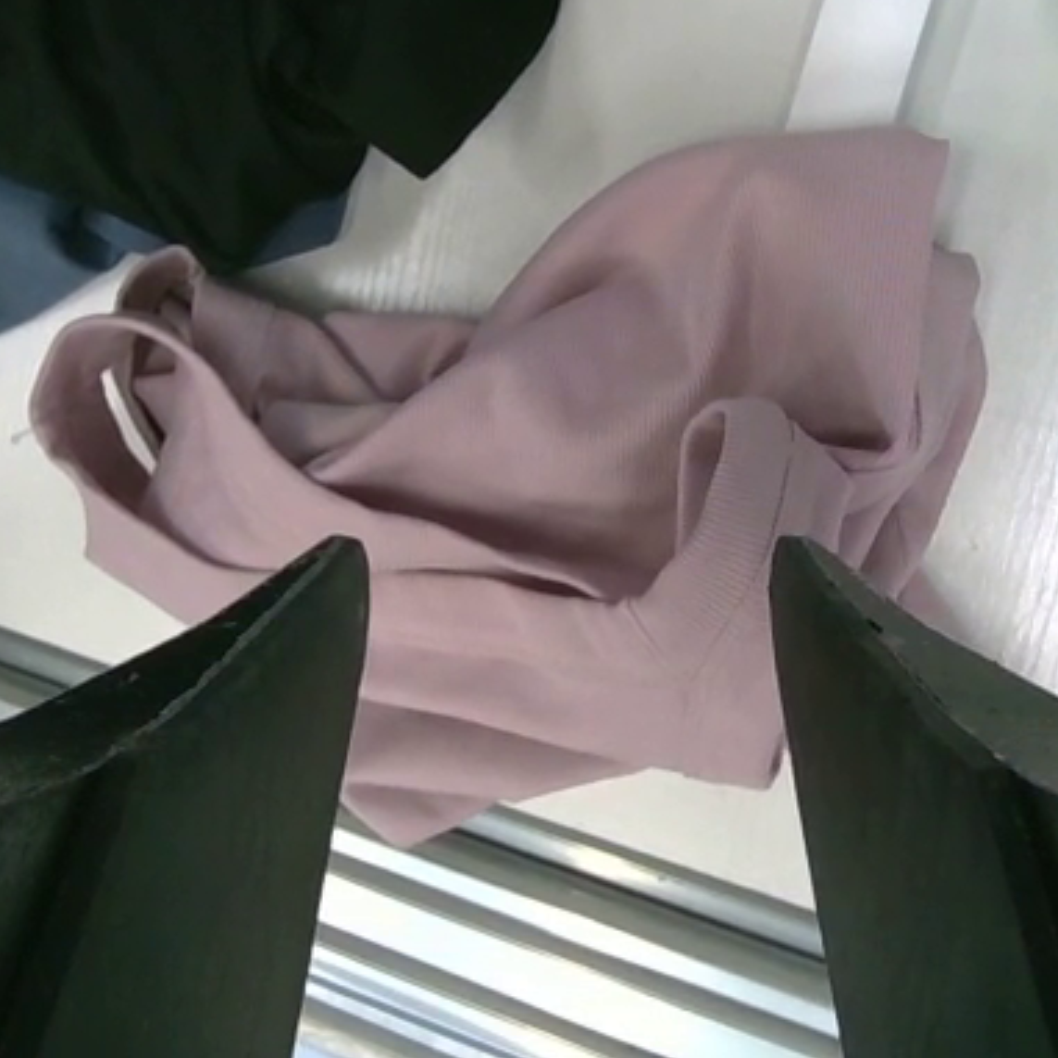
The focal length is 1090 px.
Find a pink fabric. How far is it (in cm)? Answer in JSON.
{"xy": [734, 362], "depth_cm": 29.2}
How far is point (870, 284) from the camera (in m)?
0.272
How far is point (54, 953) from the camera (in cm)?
6.1
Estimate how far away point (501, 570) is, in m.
0.317
